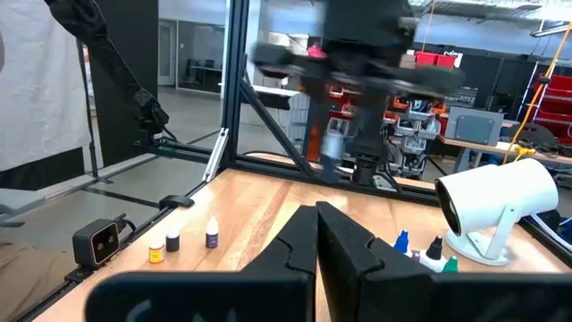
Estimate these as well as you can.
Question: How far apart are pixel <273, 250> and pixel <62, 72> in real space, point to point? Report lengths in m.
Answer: 2.49

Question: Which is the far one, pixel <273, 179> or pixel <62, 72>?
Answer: pixel <62, 72>

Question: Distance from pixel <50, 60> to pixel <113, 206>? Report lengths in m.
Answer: 1.02

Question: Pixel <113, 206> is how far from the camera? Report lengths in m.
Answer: 1.95

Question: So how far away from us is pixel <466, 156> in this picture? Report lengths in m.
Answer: 2.34

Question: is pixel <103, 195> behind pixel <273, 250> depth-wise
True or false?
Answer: True

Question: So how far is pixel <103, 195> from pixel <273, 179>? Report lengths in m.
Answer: 1.88

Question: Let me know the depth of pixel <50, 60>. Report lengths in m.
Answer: 1.85

